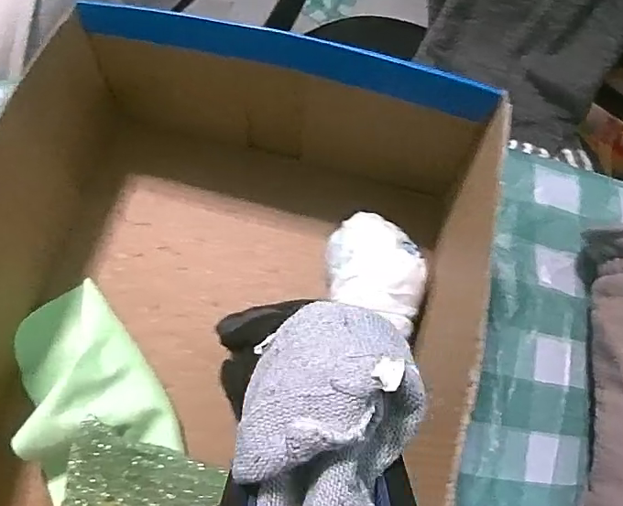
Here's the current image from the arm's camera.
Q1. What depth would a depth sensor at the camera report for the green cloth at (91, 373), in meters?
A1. I'd estimate 0.268 m.

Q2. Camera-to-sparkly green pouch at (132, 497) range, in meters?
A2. It's 0.254 m away.

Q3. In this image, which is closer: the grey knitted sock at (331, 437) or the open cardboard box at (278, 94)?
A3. The closer one is the grey knitted sock.

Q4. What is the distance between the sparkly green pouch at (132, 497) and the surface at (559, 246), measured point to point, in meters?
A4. I get 0.297 m.

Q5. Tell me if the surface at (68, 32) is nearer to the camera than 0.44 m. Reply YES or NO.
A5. YES.

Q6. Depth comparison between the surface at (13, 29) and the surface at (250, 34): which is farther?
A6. My answer is the surface at (13, 29).

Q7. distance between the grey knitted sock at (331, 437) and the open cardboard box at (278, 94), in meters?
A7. approx 0.231 m

